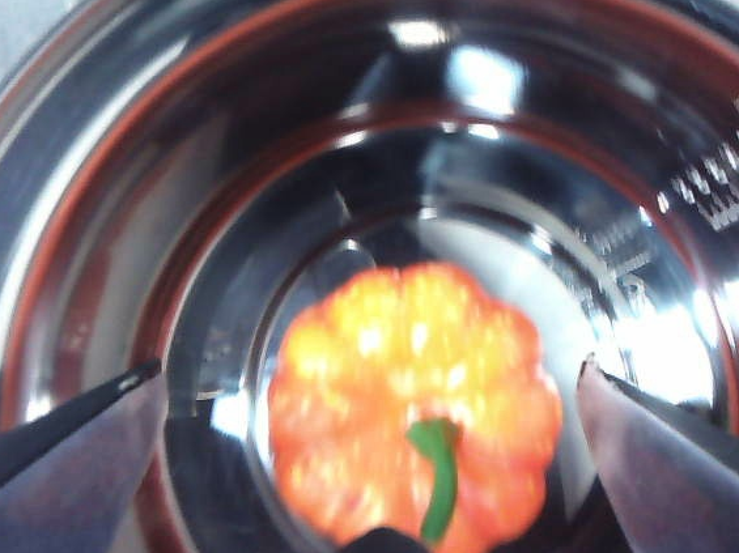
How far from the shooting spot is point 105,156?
14.0cm

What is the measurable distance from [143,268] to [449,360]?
91 mm

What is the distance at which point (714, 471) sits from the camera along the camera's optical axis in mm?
86

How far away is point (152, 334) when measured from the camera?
176 millimetres

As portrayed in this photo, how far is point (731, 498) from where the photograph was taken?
8.1 centimetres

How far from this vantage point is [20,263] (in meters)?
0.133

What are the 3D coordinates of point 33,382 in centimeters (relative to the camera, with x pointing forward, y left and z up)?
(13.6, 7.6, -2.4)

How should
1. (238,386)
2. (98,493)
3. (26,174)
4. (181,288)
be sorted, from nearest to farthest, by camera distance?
1. (98,493)
2. (26,174)
3. (181,288)
4. (238,386)

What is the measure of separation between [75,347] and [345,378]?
0.068m

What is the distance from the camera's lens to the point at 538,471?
0.138 metres

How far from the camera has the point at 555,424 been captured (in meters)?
0.136

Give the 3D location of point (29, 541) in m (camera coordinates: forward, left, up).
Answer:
(0.080, 0.045, -0.036)

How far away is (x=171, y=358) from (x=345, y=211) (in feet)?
0.262

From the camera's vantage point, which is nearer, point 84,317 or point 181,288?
point 84,317

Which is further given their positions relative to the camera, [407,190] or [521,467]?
[407,190]

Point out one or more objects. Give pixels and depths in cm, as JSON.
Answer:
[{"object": "small orange-red pumpkin", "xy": [415, 411], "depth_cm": 13.6}]

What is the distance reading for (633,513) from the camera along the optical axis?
0.103 m

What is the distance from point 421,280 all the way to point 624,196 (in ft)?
0.290
